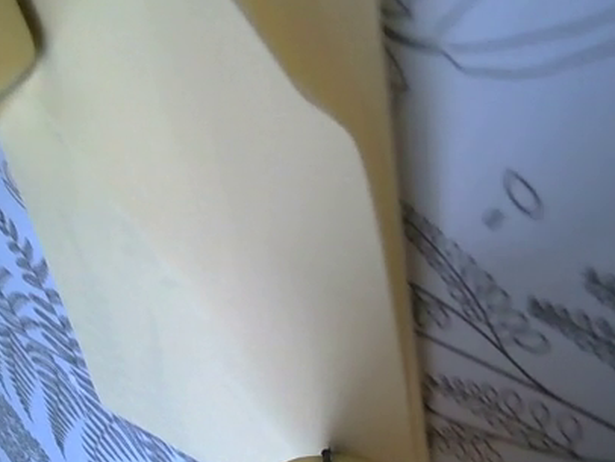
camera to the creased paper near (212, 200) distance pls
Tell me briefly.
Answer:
From where the picture was taken, the creased paper near (212, 200) is about 8.3 cm away.
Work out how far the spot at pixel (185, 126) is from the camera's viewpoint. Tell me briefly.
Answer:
In this image, the depth of the spot at pixel (185, 126) is roughly 8.0 cm.
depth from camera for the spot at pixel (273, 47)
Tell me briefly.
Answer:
The spot at pixel (273, 47) lies at roughly 6.5 cm from the camera.
